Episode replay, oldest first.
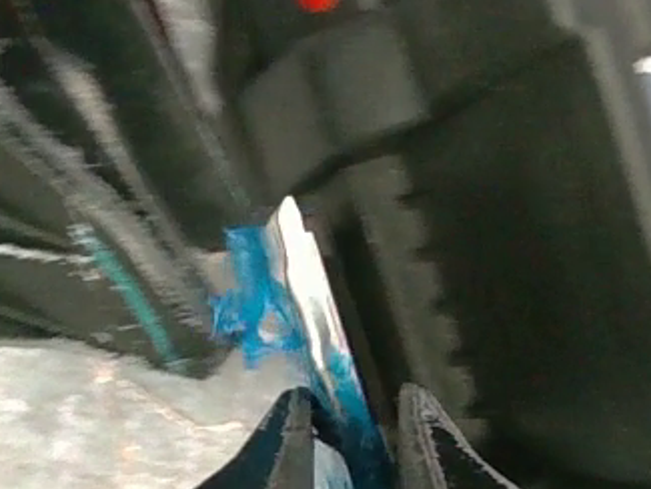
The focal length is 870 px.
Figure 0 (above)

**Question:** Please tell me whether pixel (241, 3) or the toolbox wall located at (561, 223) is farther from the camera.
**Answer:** Pixel (241, 3)

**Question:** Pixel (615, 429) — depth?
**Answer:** 15.6 centimetres

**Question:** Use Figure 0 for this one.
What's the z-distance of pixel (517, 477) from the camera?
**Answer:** 18.0 centimetres

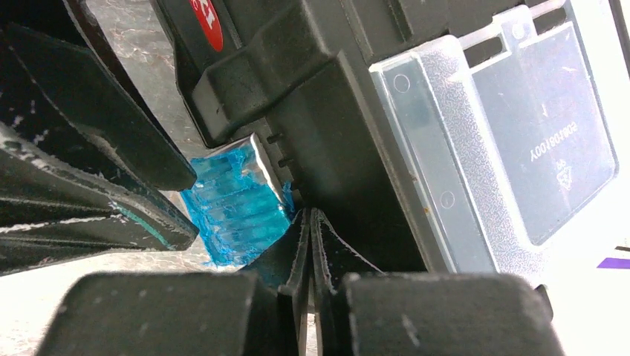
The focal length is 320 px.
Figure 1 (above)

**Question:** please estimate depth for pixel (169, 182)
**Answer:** 14.3 centimetres

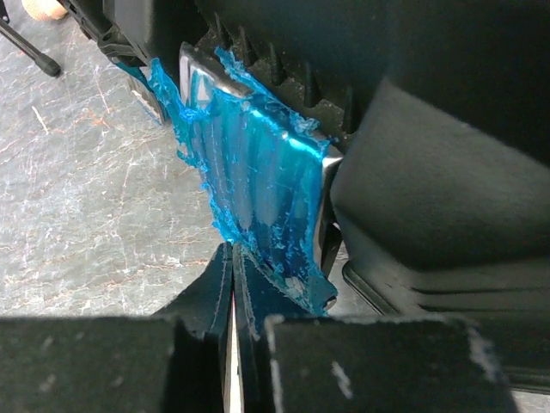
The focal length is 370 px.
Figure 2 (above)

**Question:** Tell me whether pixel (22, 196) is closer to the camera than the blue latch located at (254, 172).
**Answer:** Nope

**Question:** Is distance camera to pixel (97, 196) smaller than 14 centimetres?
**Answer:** Nope

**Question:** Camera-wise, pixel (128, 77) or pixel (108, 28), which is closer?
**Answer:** Pixel (108, 28)

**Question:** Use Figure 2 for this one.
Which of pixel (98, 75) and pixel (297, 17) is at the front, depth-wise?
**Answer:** Pixel (297, 17)

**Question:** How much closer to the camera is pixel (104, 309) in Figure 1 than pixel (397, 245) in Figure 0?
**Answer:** 16.4 centimetres

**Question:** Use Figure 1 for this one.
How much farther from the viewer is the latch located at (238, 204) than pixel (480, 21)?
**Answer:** 4.2 centimetres

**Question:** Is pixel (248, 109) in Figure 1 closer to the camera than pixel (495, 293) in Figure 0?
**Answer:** Yep

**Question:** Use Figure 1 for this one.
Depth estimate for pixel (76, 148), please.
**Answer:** 7.9 centimetres

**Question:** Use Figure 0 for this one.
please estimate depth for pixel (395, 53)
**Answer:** 17.4 centimetres

